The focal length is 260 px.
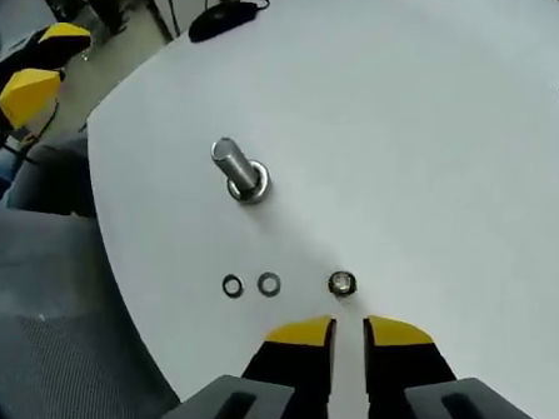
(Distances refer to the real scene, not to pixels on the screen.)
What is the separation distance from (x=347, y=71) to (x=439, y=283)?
0.231 meters

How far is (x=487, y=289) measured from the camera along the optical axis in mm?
155

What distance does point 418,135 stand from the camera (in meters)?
0.210

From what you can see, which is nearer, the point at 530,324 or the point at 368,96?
the point at 530,324

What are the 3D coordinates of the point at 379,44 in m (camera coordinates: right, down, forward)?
(0.111, -0.204, 0.259)

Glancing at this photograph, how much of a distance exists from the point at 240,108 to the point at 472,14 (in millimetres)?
403

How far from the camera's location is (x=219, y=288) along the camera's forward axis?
0.212 metres

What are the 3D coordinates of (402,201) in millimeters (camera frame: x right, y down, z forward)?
(98, -6, 196)

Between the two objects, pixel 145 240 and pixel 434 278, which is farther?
pixel 145 240

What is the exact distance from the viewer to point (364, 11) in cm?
28.9

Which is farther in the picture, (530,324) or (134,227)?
(134,227)

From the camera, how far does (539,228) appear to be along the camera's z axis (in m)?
0.152

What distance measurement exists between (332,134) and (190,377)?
0.258m

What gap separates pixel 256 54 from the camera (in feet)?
0.968

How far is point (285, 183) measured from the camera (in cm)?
22.6

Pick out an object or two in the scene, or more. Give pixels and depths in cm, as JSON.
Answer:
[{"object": "wide white tabletop", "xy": [483, 151], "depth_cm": 18.9}, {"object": "threaded stud", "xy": [241, 169], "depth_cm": 18.7}, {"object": "washer", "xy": [343, 282], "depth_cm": 18.7}]

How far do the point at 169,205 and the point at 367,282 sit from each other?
0.645 ft

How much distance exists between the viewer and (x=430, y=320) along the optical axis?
16.2 centimetres
